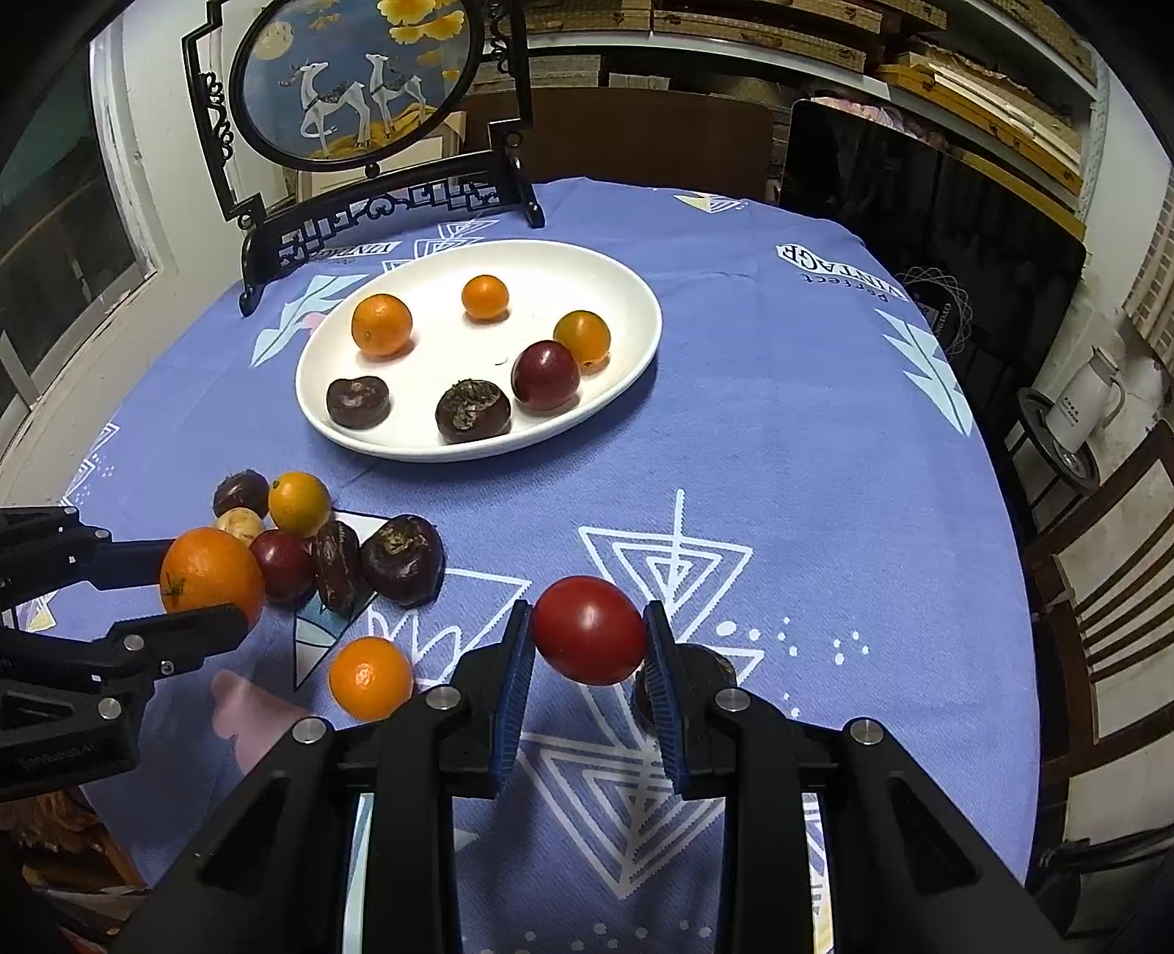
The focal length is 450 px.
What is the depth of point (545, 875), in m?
0.13
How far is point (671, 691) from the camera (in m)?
0.08
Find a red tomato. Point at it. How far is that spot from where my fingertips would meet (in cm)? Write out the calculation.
Where the fingertips would meet: pixel (593, 624), depth ≈ 12.9 cm
Red tomato: pixel (589, 631), depth ≈ 10.7 cm
Forward = object depth − fingertip depth = 10.7 − 12.9 = -2.2 cm
Right of the fingertips ≈ -0.1 cm
Down from the fingertips ≈ -0.4 cm
Distance = √(forward² + right² + down²) = √((-2.2)² + (-0.1)² + (-0.4)²) = 2.2 cm
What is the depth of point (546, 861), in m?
0.13
